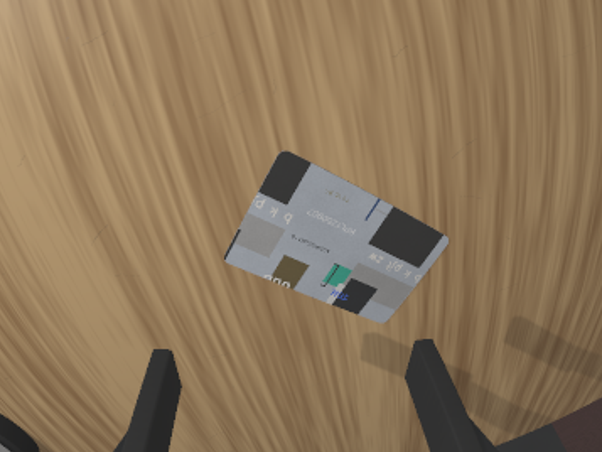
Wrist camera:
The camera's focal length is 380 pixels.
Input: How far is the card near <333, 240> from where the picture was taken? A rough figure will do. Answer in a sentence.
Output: It's about 157 mm away.
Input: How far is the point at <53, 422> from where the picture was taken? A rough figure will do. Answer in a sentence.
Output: It's about 208 mm away.
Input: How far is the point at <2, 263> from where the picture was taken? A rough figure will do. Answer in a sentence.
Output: It's about 147 mm away.
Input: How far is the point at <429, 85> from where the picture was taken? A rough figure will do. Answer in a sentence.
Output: It's about 131 mm away.
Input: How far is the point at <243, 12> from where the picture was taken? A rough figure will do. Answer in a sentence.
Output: It's about 114 mm away.
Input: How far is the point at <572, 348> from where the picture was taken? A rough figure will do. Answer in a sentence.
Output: It's about 219 mm away.
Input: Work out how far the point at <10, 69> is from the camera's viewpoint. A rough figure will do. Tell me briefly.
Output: Looks like 109 mm.
